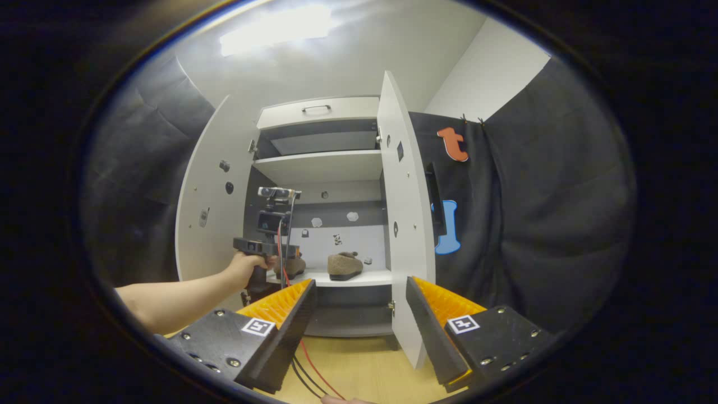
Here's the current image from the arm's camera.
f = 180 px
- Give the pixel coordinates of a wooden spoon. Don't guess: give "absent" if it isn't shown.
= absent
